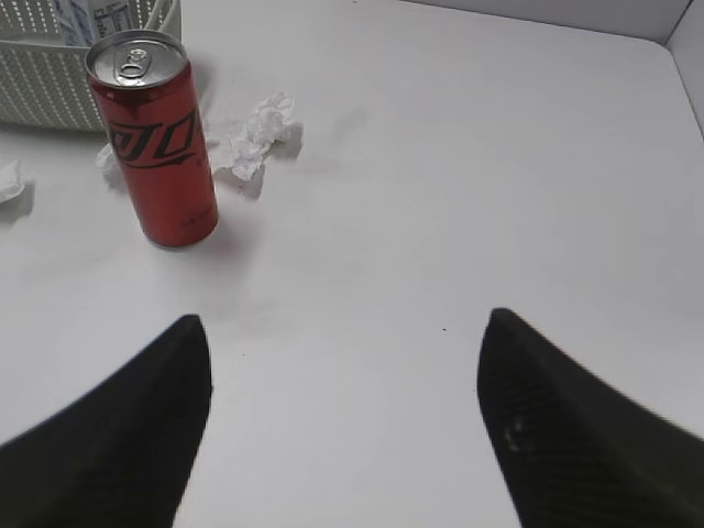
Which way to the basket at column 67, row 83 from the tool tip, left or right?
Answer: Left
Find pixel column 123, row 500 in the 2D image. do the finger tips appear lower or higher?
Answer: Higher
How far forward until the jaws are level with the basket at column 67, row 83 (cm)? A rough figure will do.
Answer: 33 cm
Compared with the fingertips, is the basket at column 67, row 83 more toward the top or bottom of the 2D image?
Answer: Top
